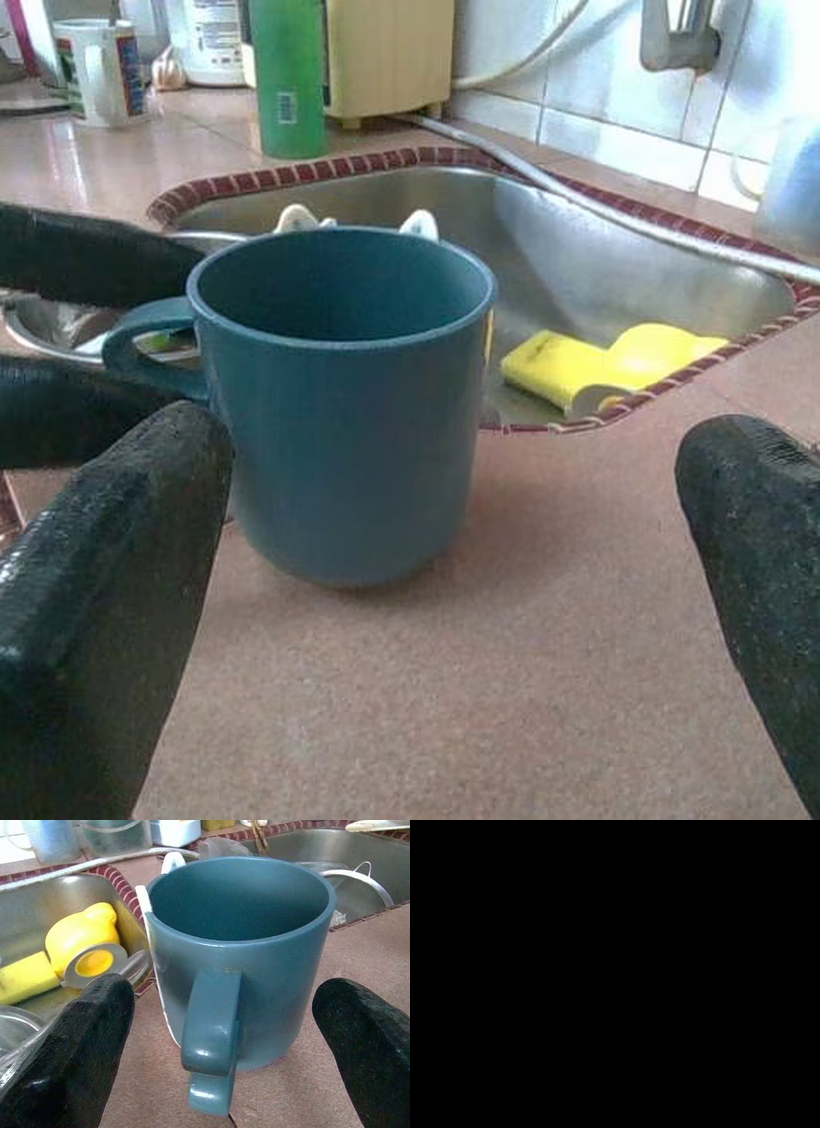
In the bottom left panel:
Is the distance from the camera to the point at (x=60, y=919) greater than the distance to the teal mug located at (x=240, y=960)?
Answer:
yes
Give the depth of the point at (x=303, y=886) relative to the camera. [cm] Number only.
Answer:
14.0
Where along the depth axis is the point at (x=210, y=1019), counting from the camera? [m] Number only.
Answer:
0.095
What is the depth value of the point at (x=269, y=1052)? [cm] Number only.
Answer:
14.1
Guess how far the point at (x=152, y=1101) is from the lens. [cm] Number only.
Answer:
15.4
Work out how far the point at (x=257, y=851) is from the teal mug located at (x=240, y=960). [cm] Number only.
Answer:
53.4
